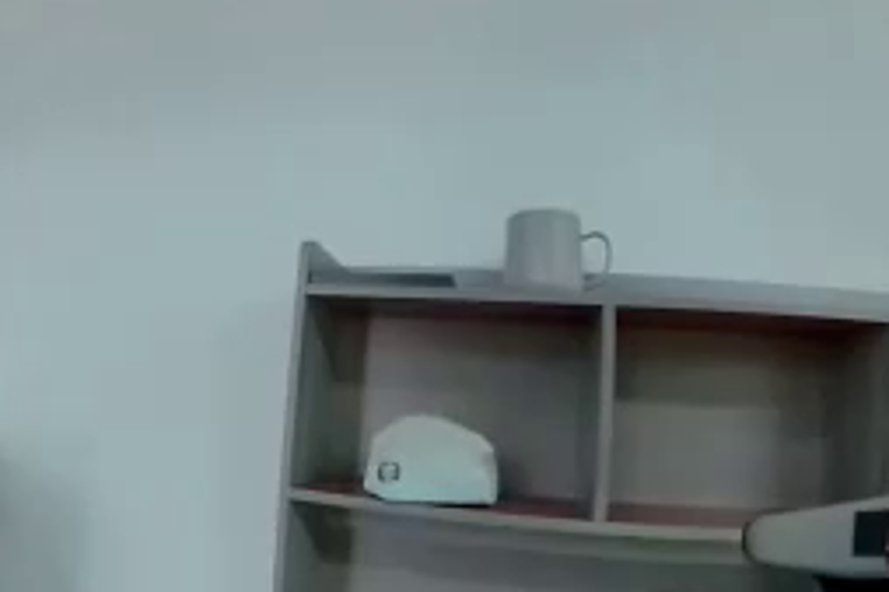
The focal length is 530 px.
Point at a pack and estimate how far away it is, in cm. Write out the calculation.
Location: (428, 464)
Edge pixels: (365, 460), (495, 460)
Apparent size = 495 - 365 = 130 px
True size ~ 12.9 cm
Depth = focal length * true size / apparent size = 530 * 12.9 / 130 = 52.6 cm
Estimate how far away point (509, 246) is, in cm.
55.2
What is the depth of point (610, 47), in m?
0.63
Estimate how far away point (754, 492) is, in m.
0.54
